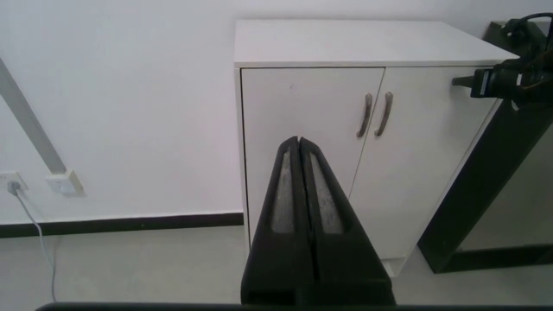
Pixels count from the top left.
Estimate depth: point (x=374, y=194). 0.728 m
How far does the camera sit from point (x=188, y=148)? 0.931 m
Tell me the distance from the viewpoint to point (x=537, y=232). 0.990 m
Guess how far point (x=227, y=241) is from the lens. 1.129 m
